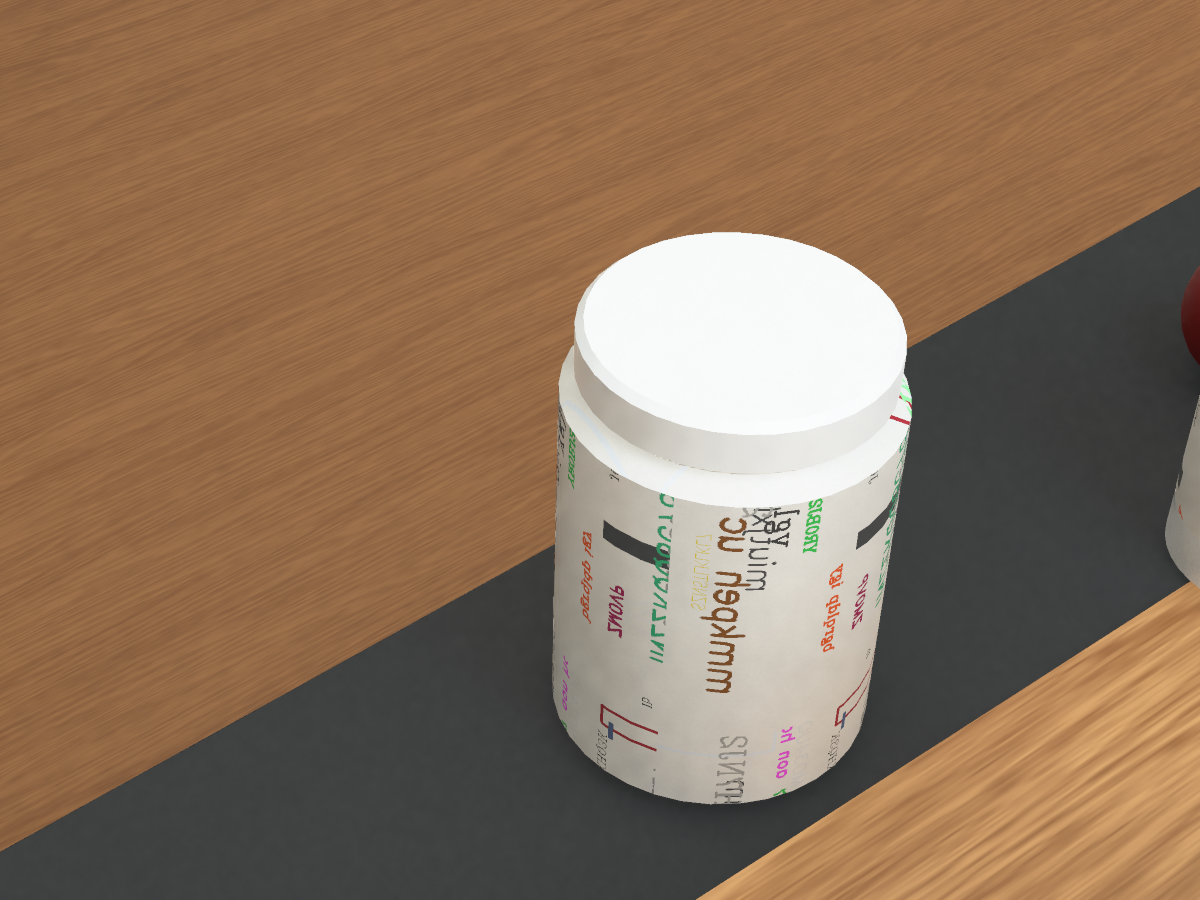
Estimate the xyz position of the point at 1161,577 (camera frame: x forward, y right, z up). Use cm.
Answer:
(62.0, 15.9, -3.6)

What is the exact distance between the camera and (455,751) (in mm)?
562

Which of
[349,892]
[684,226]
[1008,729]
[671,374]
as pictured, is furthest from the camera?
[684,226]

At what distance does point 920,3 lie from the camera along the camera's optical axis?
213.5 cm

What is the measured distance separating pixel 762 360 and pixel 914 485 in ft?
0.566

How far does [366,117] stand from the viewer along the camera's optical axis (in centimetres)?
194.4

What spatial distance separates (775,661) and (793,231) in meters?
1.339

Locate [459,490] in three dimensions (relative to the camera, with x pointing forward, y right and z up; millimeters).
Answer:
(1562, -100, -29)

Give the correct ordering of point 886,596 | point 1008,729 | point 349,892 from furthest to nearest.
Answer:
1. point 886,596
2. point 1008,729
3. point 349,892

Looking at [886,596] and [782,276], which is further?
[886,596]

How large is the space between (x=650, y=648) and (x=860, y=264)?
4.295 ft

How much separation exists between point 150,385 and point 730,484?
1221 mm

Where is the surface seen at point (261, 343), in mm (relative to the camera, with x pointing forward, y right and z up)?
(1687, -261, 82)

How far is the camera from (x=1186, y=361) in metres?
0.698

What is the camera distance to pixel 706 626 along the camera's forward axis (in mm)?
504

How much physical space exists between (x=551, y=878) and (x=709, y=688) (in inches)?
2.46

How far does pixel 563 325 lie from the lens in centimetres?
171.7

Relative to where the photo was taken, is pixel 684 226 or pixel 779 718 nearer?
pixel 779 718

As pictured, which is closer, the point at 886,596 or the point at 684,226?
the point at 886,596

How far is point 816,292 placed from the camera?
508 mm

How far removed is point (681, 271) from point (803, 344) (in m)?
0.038

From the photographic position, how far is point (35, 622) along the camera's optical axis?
4.751 ft

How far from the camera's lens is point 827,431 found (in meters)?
0.476
